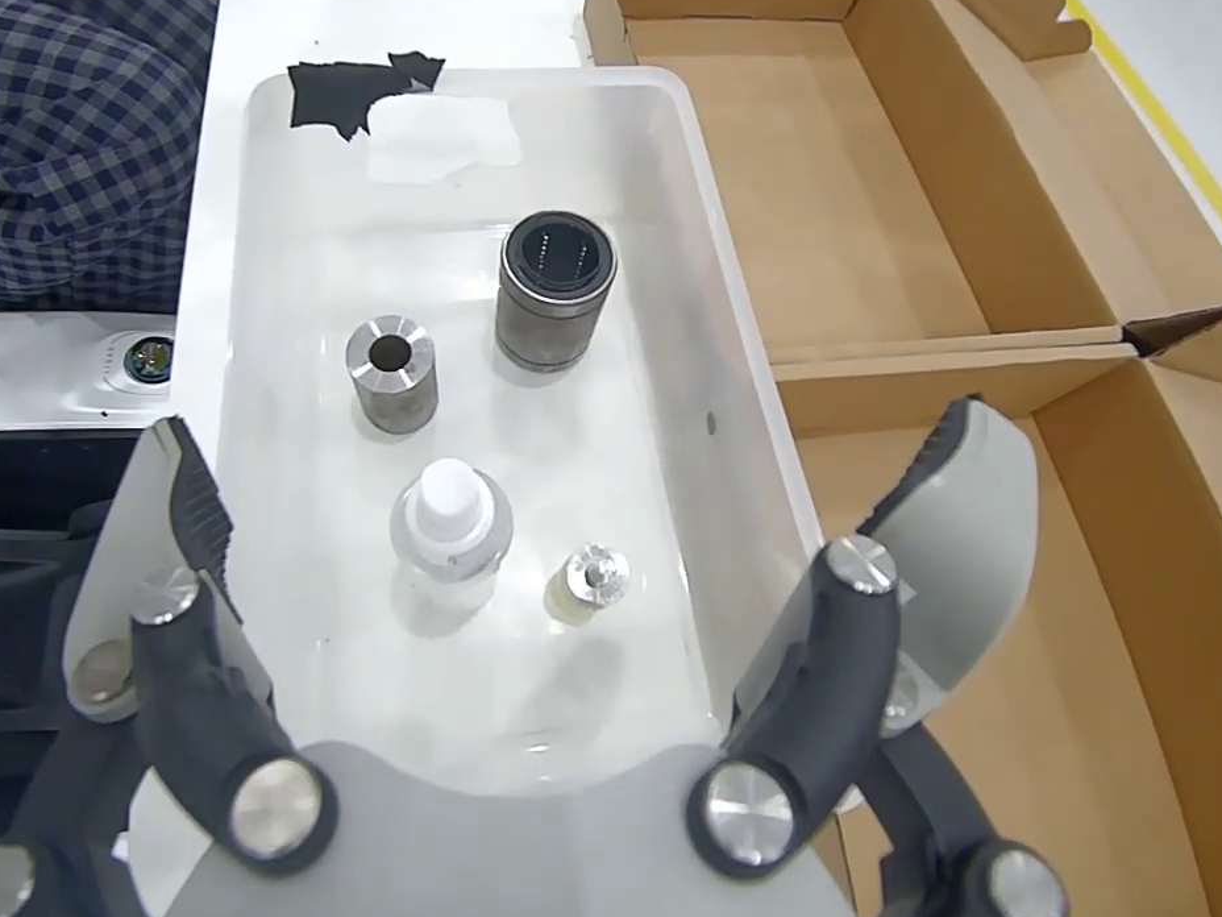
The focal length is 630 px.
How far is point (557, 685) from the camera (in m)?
0.27
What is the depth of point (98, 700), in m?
0.08
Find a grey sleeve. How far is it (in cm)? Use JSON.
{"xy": [394, 374], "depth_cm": 27.0}
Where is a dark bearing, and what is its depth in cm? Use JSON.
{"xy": [556, 293], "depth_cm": 27.1}
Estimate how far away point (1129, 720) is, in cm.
27.3
